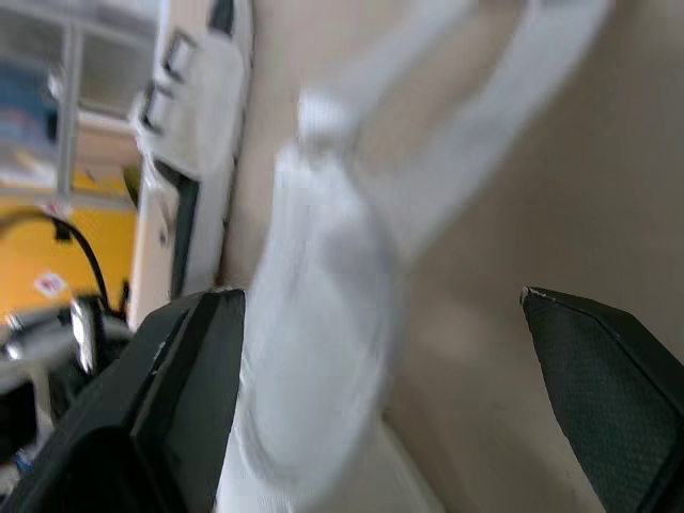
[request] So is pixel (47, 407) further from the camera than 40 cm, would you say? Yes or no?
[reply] no
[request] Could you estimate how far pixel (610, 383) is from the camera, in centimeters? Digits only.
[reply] 6.9
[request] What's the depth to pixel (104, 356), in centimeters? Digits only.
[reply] 23.0
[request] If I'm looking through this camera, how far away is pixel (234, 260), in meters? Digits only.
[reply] 0.327
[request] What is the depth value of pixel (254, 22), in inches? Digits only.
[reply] 13.0
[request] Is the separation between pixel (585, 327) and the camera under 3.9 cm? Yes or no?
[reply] no
